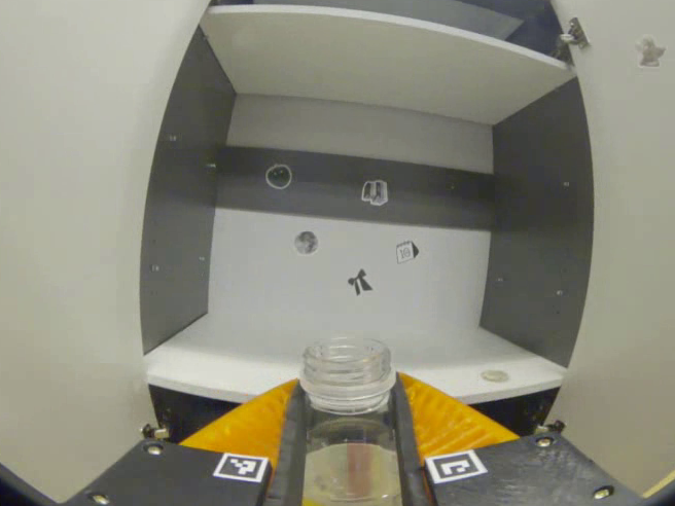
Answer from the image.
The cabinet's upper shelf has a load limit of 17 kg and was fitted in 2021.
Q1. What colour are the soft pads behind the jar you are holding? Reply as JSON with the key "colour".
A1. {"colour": "orange"}

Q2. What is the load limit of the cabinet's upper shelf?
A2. 17 kg

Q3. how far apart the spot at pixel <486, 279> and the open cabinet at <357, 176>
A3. ~13.0 in

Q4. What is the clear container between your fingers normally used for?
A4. Holding liquids or food

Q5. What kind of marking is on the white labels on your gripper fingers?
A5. Black-and-white square marker patterns

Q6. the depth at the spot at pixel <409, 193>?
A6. ~22.0 in

